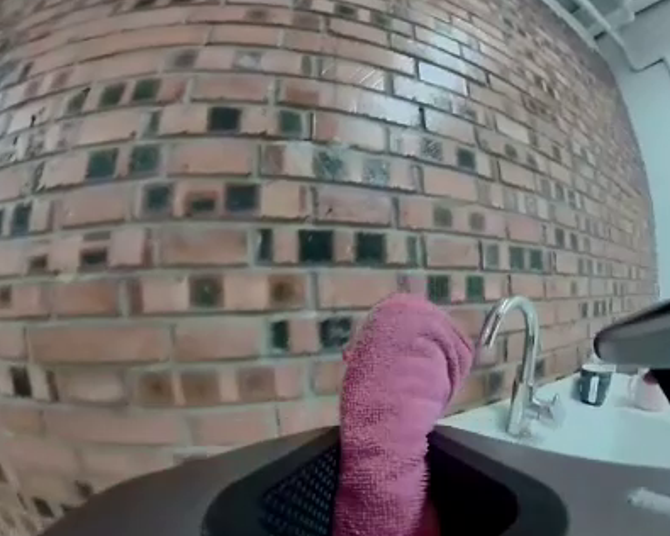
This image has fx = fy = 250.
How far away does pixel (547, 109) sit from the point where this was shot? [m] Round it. 0.52m
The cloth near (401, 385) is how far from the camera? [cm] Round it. 8cm
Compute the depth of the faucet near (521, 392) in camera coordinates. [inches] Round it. 13in
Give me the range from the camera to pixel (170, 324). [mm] 301mm
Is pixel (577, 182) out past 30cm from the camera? Yes
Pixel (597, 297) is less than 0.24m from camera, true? No
